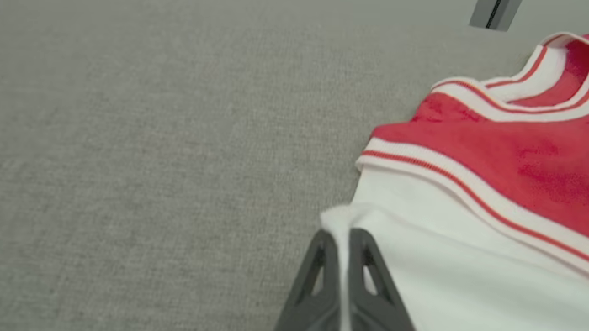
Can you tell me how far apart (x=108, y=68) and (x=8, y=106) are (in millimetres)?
48

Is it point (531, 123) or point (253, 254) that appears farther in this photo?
point (531, 123)

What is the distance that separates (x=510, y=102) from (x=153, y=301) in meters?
0.202

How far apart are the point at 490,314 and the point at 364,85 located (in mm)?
148

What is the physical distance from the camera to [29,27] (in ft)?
0.871

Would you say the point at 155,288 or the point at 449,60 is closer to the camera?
the point at 155,288

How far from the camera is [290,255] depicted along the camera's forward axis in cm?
14.7

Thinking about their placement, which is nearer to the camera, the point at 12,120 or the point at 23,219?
the point at 23,219

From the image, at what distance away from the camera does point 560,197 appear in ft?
0.511

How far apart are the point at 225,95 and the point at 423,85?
0.111 metres

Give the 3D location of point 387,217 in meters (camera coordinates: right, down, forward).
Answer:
(0.032, 0.018, 0.140)

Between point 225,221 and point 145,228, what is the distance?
0.027 metres

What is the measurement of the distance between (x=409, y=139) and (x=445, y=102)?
1.56 inches

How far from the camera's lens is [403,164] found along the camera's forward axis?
170mm

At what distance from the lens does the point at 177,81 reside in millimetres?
224

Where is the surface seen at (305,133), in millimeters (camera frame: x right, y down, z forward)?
(5, -15, 198)

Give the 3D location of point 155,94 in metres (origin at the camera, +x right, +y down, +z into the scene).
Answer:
(-0.066, -0.033, 0.215)

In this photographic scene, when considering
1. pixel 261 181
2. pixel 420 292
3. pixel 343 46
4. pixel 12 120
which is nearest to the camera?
pixel 420 292

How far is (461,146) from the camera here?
6.88 inches

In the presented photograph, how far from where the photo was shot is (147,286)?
0.138 m

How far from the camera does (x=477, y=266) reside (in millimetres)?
126

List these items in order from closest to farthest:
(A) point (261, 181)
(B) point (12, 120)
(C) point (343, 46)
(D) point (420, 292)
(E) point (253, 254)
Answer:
(D) point (420, 292) → (E) point (253, 254) → (A) point (261, 181) → (B) point (12, 120) → (C) point (343, 46)

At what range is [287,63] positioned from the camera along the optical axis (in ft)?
0.815
